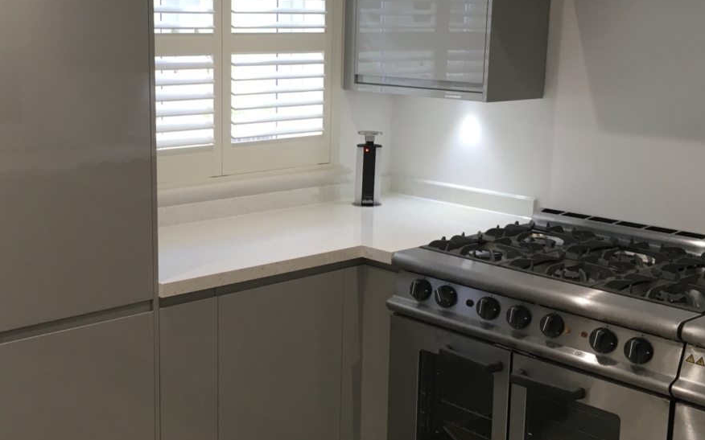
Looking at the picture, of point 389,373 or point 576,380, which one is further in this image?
point 389,373

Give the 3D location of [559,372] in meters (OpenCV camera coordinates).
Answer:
(0.58, 0.43, 2.67)

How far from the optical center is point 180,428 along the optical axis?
279cm

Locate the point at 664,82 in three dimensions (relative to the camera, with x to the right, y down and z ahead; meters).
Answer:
(1.04, -0.46, 3.19)

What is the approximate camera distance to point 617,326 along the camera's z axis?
2.55 metres

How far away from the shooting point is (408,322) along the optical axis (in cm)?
305

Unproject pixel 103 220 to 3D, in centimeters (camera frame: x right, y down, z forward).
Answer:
(-68, 0, 247)

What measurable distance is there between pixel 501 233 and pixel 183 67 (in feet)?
4.13

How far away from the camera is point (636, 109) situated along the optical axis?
3.28 m

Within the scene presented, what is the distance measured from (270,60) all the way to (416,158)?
804 millimetres

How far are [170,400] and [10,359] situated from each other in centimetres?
56

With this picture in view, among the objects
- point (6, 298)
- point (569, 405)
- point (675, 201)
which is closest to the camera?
point (6, 298)

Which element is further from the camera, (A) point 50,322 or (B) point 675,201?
(B) point 675,201

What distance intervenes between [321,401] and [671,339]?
1.25 meters

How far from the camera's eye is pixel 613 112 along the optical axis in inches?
131

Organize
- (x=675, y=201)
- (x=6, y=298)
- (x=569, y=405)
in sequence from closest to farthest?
(x=6, y=298)
(x=569, y=405)
(x=675, y=201)

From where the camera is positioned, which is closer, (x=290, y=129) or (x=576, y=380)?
(x=576, y=380)

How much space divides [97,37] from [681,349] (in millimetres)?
1703

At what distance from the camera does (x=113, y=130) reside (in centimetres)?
245

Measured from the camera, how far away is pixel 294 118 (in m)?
3.68

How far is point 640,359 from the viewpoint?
249 centimetres

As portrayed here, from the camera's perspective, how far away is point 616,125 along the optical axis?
3333 mm

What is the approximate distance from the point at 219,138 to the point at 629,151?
57.6 inches
